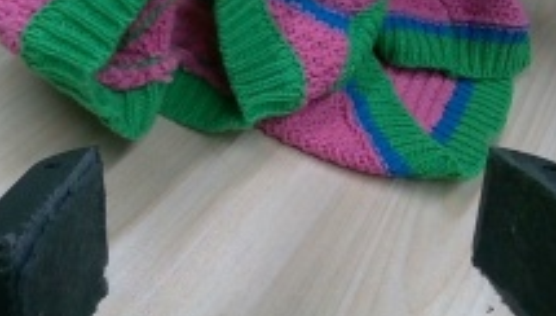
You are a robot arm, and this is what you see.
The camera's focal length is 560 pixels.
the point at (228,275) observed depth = 0.162 m
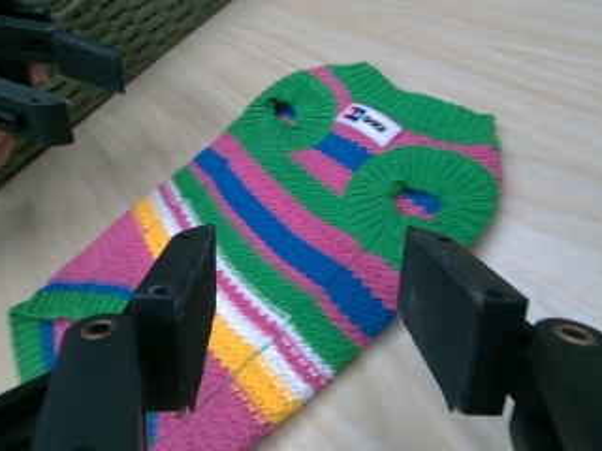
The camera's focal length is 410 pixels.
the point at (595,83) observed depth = 0.201 m
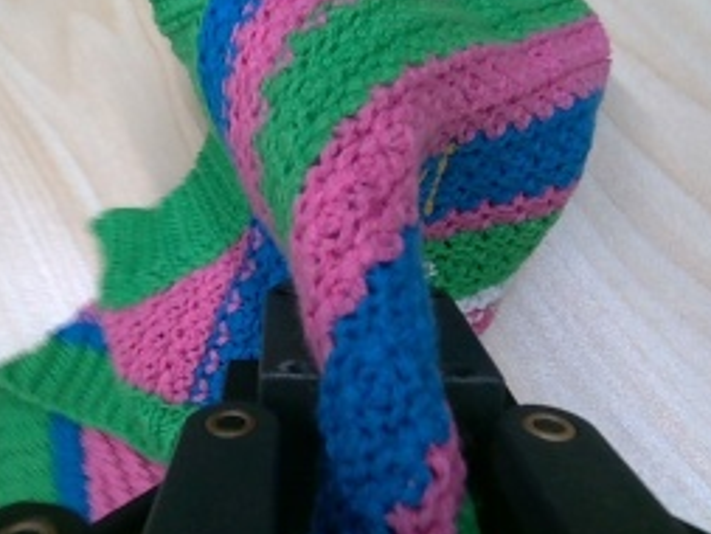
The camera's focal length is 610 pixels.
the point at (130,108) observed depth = 0.168 m
